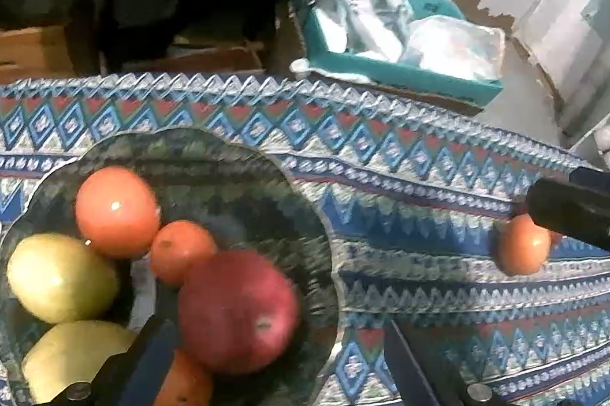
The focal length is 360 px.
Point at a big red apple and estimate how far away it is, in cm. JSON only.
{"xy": [239, 311], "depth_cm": 18.5}
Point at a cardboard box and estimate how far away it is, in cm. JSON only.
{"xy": [14, 55], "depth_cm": 56.0}
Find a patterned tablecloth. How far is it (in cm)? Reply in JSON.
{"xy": [424, 183], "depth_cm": 34.5}
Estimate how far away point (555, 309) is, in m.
0.325
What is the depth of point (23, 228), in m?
0.217
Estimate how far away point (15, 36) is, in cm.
52.2
